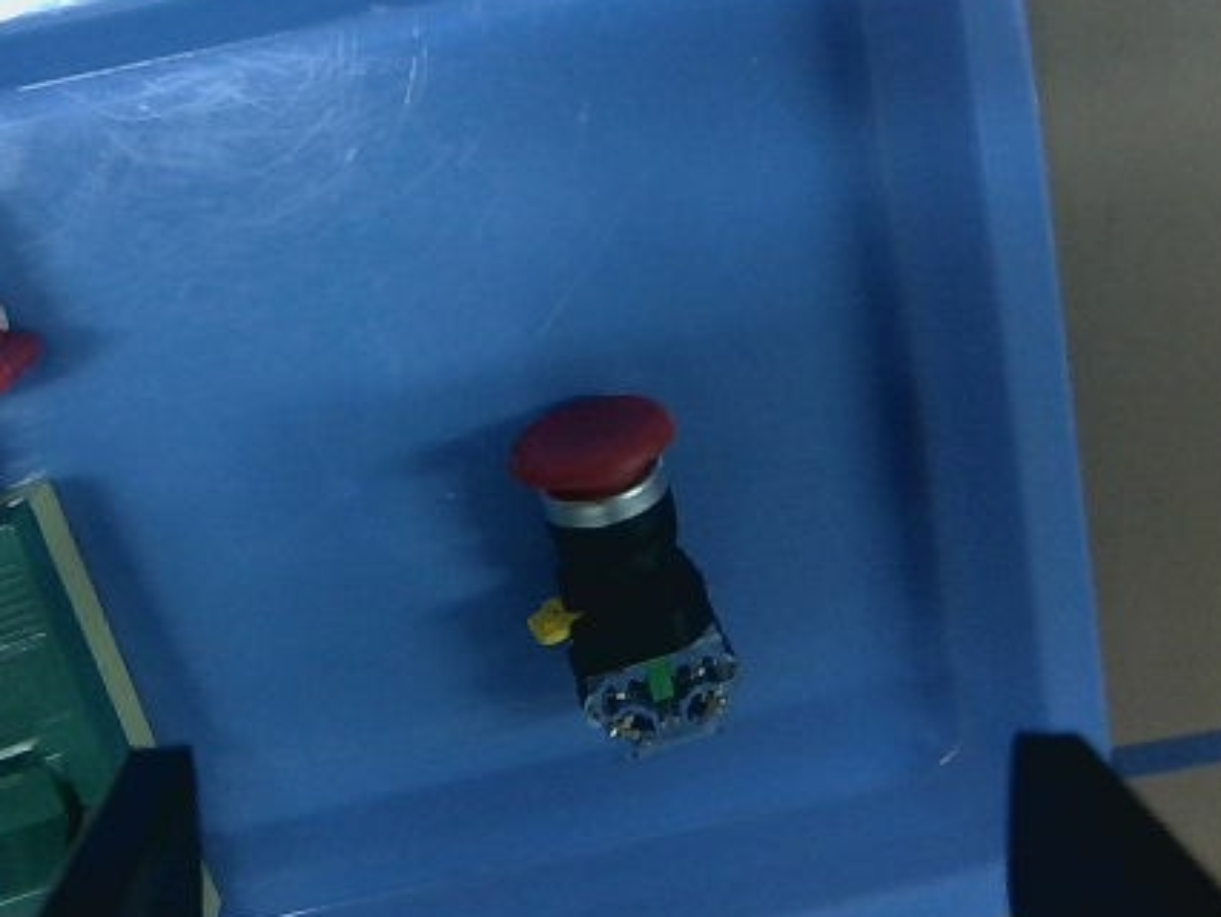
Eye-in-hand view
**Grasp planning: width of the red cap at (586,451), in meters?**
0.034

